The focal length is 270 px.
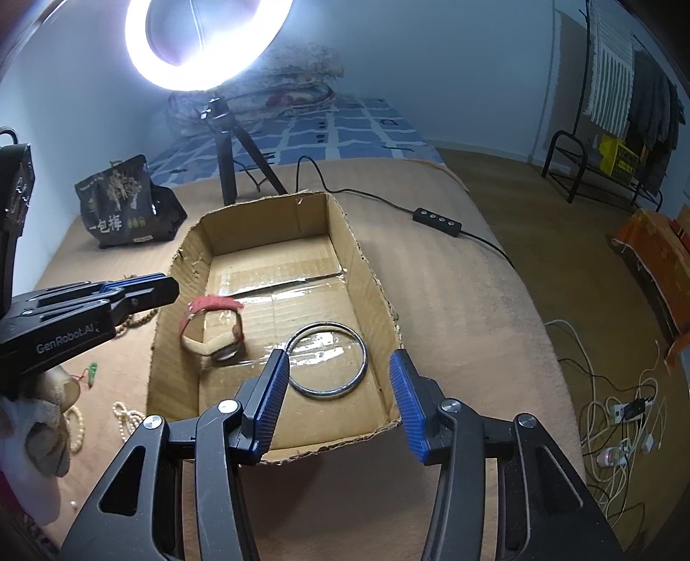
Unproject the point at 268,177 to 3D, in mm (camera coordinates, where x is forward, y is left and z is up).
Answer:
(367, 107, 165)

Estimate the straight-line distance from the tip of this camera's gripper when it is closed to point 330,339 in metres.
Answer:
0.102

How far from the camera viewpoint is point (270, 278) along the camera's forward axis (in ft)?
0.921

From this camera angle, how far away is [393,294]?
267 mm

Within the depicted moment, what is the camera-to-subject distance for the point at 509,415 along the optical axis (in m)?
0.176

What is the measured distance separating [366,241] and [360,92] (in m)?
1.373

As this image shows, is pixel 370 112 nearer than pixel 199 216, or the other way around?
pixel 199 216

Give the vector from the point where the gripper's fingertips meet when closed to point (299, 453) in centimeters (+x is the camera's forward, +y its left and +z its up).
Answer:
(-1.1, 2.2, -5.0)

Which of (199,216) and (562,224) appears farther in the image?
(562,224)

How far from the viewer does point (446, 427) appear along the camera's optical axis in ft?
0.224

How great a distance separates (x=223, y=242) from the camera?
0.305 meters

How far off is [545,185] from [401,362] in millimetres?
1759

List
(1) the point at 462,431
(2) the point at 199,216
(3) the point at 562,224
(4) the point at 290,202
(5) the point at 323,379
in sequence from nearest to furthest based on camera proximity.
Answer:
(1) the point at 462,431
(5) the point at 323,379
(4) the point at 290,202
(2) the point at 199,216
(3) the point at 562,224

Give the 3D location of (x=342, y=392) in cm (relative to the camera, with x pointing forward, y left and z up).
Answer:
(19.6, -0.2, -8.2)

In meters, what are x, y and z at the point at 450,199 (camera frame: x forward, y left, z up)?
(0.402, -0.185, 0.147)

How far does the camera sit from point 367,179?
440 millimetres

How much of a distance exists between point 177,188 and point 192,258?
370 millimetres

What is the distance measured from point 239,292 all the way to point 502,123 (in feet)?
6.143

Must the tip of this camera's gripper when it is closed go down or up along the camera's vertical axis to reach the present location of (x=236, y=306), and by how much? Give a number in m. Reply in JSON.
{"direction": "up", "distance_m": 0.021}

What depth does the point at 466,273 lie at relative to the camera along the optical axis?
0.928 feet

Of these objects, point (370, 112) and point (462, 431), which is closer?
point (462, 431)

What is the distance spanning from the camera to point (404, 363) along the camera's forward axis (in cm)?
10.2

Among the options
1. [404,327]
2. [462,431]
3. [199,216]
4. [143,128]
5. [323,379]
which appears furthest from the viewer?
[143,128]

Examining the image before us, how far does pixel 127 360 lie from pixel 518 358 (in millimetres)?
414

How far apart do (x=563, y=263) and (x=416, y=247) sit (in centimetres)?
87.1

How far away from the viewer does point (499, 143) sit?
1.365 m

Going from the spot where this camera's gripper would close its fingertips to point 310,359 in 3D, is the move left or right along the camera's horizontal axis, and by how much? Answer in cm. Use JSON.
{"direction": "left", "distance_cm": 2.6}
